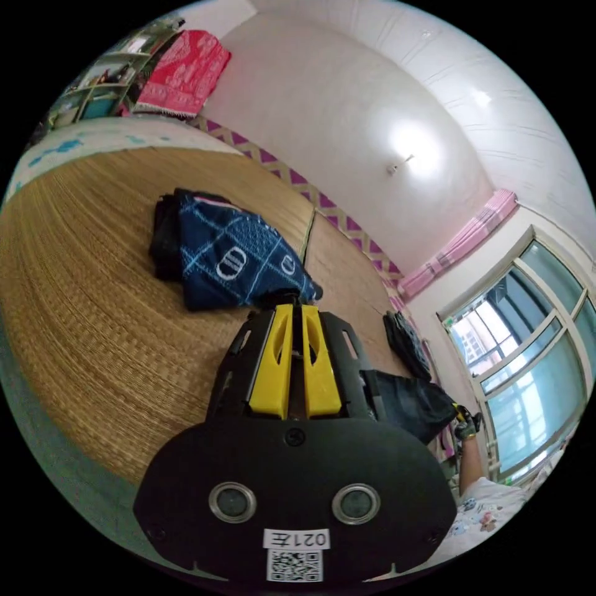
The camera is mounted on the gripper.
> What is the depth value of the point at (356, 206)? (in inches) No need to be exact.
~85 in
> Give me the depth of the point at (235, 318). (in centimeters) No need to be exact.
~37 cm
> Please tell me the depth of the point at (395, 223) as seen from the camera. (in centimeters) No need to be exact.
~218 cm
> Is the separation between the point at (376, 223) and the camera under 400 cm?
yes
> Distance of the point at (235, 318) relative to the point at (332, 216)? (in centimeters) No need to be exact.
~235 cm
